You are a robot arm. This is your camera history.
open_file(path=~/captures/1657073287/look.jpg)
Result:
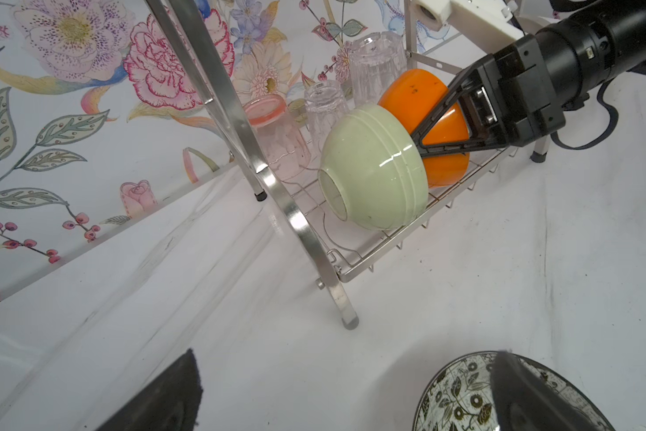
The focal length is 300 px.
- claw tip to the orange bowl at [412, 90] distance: 0.232 m
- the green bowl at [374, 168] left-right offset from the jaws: 0.025 m right
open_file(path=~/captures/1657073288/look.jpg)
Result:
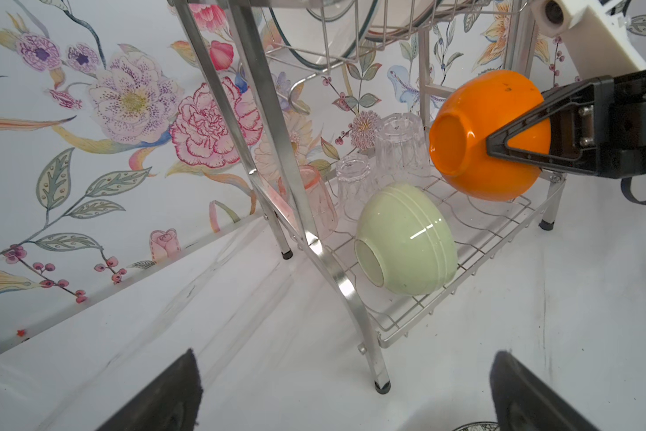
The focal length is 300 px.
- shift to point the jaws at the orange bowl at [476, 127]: 0.113 m right, 0.027 m up
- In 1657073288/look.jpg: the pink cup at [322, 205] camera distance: 0.404 m
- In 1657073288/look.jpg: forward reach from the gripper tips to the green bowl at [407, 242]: 0.164 m
